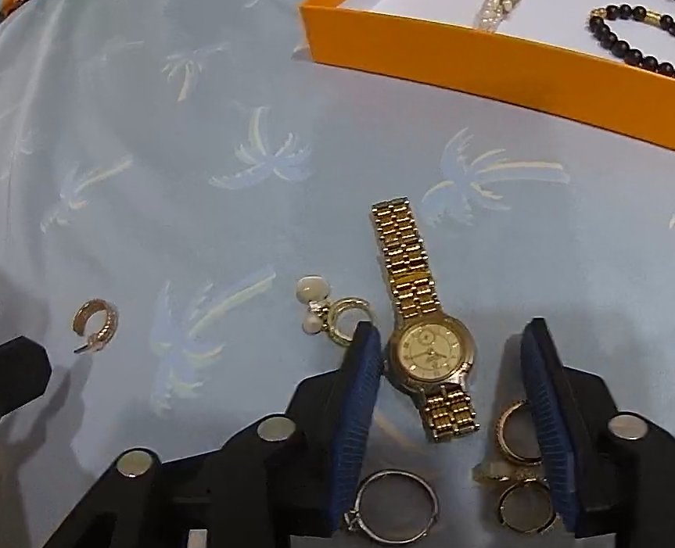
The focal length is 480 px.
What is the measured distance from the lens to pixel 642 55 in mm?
168

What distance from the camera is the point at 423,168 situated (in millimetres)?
164

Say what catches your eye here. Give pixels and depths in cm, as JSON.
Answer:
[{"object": "gold watch", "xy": [425, 352], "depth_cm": 12.3}, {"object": "orange box", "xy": [529, 84], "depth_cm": 15.9}, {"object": "pale palm-print bed sheet", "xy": [138, 162], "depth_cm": 20.1}]

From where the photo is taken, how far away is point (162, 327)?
15.2 centimetres

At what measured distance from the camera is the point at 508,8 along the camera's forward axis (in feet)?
0.674

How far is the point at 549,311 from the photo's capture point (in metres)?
0.126

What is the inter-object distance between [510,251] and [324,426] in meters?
0.083

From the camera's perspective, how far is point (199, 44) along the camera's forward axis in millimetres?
250

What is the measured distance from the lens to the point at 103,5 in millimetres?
337

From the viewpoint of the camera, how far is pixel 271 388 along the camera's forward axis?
13.3cm

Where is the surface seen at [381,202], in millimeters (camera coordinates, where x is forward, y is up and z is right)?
(156, 23, 14)

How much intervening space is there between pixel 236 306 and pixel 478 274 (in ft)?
0.245

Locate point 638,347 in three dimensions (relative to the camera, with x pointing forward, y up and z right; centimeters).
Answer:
(11.3, -2.3, 8.1)

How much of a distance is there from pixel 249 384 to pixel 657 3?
0.279 metres

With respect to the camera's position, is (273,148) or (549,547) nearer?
(549,547)

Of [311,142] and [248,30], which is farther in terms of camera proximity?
[248,30]

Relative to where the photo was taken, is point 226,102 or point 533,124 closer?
point 533,124

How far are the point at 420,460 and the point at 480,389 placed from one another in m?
0.024
